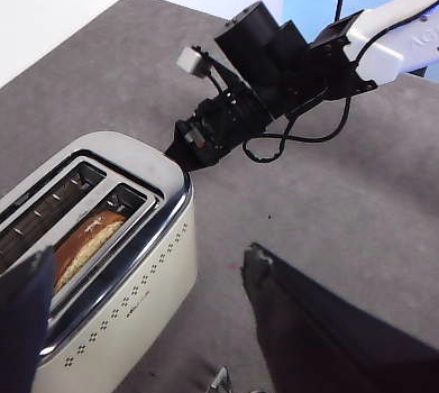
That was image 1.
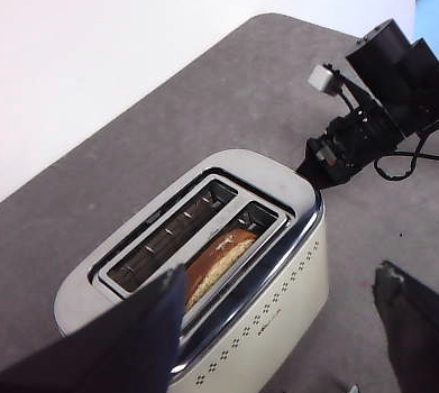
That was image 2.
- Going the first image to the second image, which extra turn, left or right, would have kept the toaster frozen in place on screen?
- Right
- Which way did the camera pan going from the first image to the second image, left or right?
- Left
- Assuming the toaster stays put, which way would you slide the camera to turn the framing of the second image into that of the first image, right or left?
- Right
